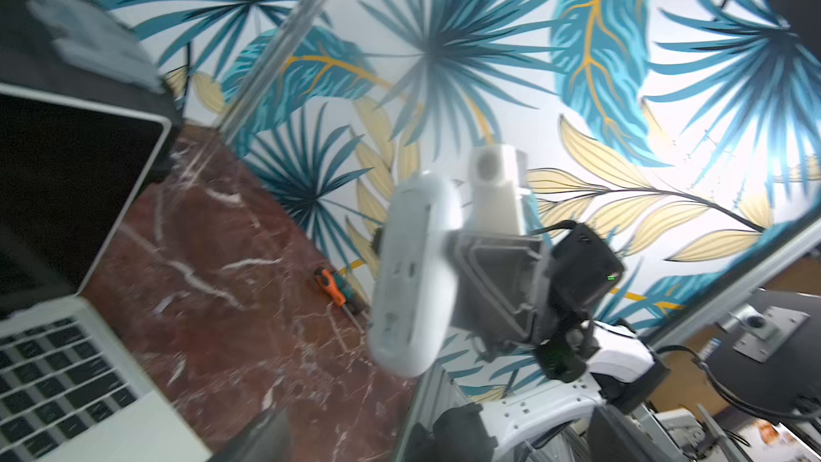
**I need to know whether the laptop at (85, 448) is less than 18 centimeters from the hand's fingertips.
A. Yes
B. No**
B

